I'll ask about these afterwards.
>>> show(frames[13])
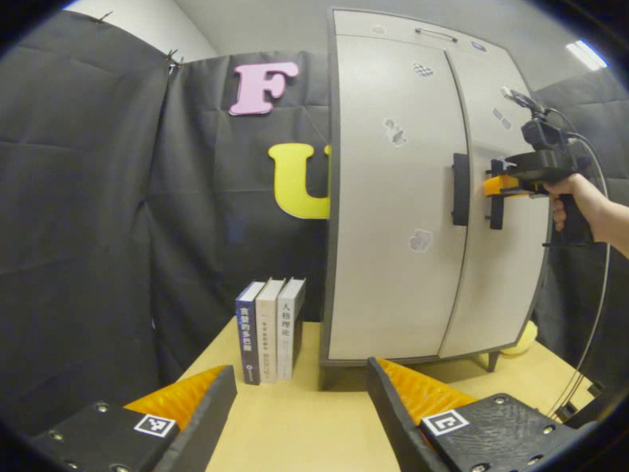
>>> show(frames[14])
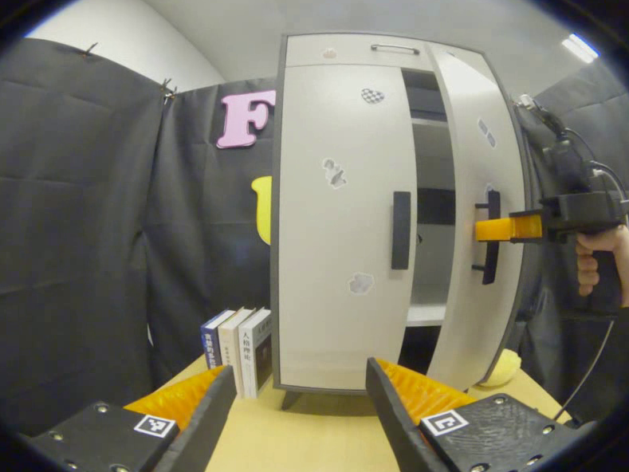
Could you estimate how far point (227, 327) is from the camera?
0.596 metres.
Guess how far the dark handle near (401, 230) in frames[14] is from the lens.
0.448 metres.
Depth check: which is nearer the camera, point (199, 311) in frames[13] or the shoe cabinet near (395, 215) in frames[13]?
The shoe cabinet near (395, 215) in frames[13].
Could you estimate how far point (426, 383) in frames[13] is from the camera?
0.107 metres.
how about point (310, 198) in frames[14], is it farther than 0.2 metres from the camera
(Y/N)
Y.
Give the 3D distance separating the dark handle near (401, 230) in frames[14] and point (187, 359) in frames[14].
1.278 metres.
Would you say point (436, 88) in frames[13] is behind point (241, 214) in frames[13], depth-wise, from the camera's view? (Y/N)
N.
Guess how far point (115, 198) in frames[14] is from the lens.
0.877 metres.
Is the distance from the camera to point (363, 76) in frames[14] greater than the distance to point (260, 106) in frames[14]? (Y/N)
N.
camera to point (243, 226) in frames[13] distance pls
1.030 metres.
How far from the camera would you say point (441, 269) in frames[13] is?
0.486 metres.
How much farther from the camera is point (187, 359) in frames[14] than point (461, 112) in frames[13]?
0.633 metres.
